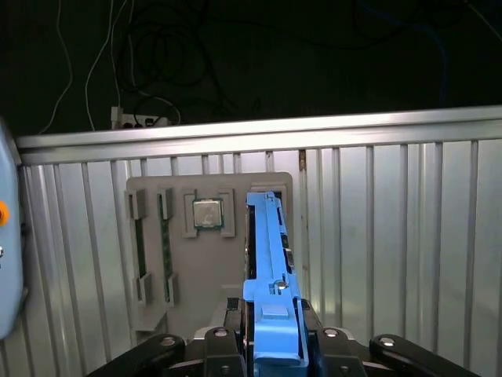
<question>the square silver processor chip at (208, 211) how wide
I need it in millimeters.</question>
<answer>about 35 mm</answer>
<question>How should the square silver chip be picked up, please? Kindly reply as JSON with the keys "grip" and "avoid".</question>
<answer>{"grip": "hold it gently by opposite edges", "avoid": "touching the underside or squeezing hard"}</answer>
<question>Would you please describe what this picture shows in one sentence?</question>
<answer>A blue and black gripper reaches over a ribbed metal surface holding a grey moulded plate with a square silver chip and thin green strips in its slots, with loose cables in the dark area beyond.</answer>
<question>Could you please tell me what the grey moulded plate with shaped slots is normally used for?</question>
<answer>Holding parts in place</answer>
